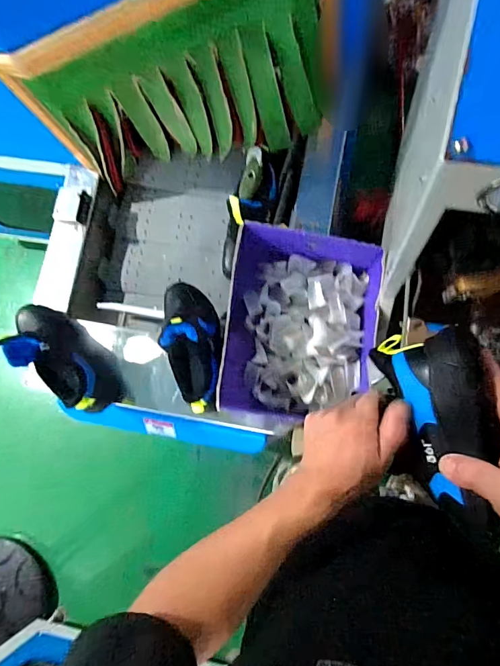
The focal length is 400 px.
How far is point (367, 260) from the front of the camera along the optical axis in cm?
73.2

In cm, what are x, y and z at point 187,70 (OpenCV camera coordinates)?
(-10.8, -47.6, 77.9)

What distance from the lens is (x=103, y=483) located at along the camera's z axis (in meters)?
1.593

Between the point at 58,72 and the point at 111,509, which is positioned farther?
the point at 111,509

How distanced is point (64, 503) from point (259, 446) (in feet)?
3.774

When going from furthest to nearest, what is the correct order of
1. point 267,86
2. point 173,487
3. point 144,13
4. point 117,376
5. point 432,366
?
point 173,487 → point 117,376 → point 267,86 → point 144,13 → point 432,366

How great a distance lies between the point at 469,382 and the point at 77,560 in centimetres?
167.9

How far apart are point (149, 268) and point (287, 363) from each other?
418 millimetres

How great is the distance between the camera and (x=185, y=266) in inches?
36.81

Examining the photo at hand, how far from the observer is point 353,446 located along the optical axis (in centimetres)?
35.9

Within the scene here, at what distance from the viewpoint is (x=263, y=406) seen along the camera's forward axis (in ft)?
2.509

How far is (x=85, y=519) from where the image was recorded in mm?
1570

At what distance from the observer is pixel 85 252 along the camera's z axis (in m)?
0.935

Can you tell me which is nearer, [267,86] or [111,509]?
[267,86]

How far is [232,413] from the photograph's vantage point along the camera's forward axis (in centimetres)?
79.3

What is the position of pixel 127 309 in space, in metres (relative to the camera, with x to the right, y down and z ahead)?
(-0.262, -0.047, 0.908)

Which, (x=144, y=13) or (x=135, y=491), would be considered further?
(x=135, y=491)

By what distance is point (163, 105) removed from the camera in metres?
0.833

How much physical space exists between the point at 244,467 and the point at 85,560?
2.383 feet

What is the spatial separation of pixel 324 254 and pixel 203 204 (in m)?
0.338

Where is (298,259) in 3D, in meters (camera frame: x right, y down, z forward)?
(0.093, -0.136, 0.757)

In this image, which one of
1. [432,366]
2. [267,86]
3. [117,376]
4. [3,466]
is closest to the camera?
[432,366]

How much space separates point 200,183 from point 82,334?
41.7cm
